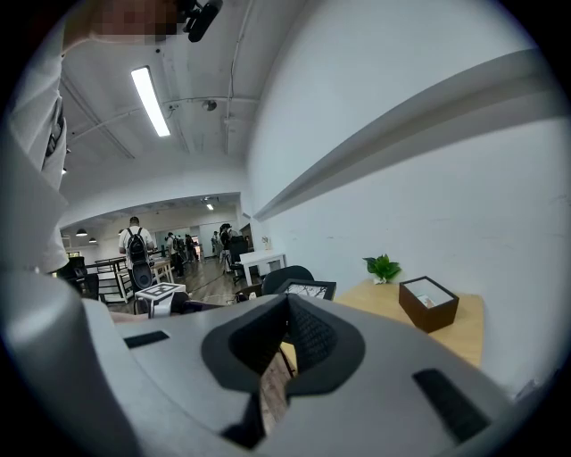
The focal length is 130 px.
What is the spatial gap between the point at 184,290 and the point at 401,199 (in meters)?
0.819

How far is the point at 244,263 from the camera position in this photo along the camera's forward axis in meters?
1.795

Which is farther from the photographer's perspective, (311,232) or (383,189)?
(311,232)

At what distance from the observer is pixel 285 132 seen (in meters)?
1.094

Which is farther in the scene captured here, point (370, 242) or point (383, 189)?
point (370, 242)

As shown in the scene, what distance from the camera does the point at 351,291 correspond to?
654mm

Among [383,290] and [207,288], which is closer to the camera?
[383,290]

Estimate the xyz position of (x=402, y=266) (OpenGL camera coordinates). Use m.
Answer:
(0.569, -0.193, -0.544)

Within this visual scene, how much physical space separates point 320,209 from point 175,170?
3596 mm

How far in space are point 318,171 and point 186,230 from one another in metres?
5.013

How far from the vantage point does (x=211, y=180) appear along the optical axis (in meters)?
2.921

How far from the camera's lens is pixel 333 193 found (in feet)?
3.087

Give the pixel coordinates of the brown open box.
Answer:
[427, 302]

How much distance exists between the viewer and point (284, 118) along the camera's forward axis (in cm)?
108.0

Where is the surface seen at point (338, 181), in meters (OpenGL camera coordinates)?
(0.343, 0.321, -0.876)

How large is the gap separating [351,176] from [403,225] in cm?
42.4

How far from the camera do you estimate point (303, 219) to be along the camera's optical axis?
4.517 feet

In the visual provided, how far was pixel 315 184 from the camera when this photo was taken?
3.660 ft

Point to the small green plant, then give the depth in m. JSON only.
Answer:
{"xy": [384, 267], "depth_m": 0.605}
